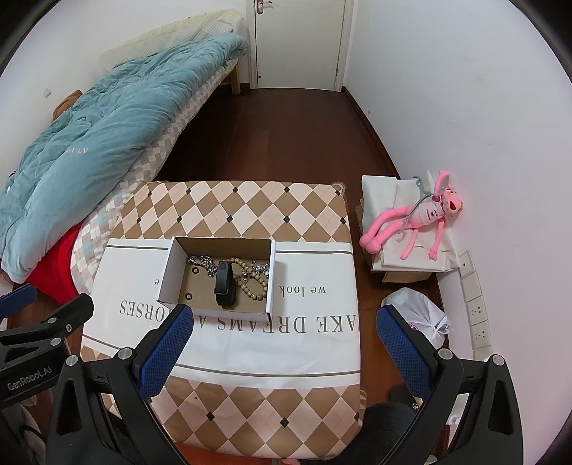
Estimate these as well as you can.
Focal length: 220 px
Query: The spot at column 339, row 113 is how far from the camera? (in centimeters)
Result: about 158.7 centimeters
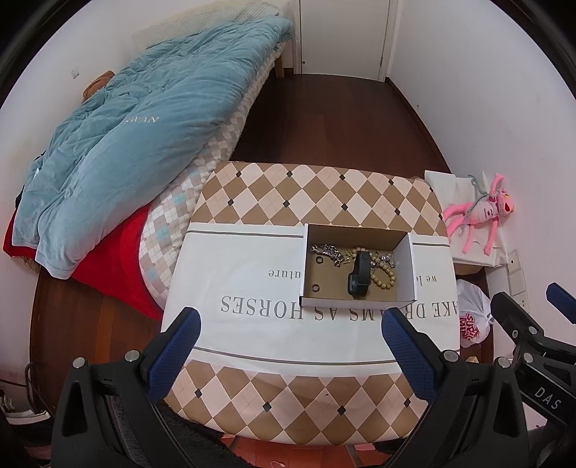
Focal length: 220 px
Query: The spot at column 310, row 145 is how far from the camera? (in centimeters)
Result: about 118.7 centimeters
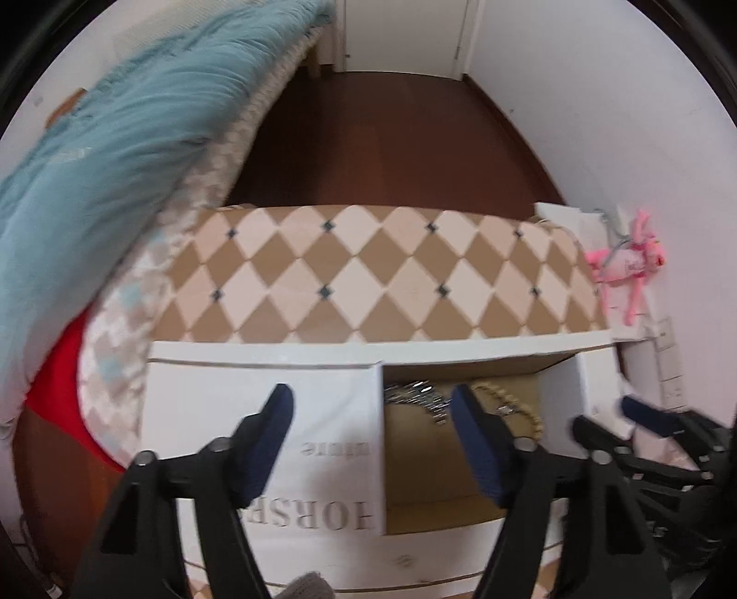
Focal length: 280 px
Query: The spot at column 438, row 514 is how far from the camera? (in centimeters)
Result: about 17.0 centimeters
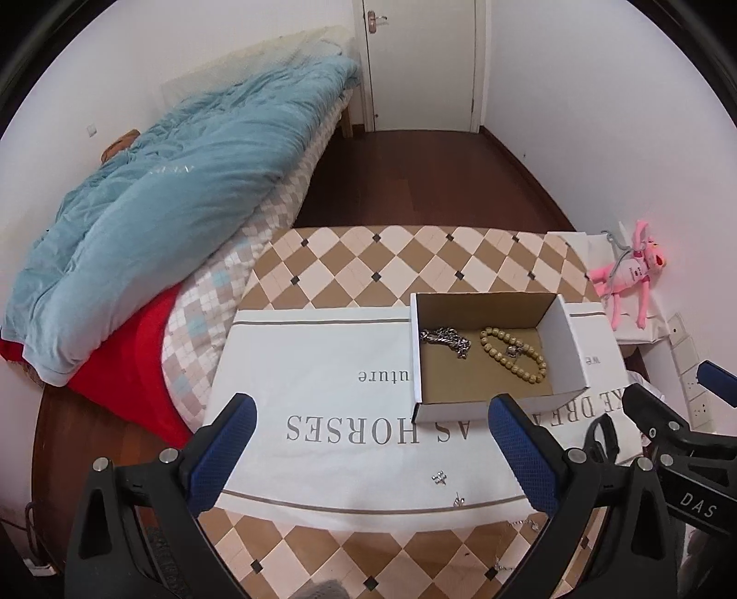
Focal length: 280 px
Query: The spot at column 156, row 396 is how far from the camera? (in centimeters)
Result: about 30.8 centimeters
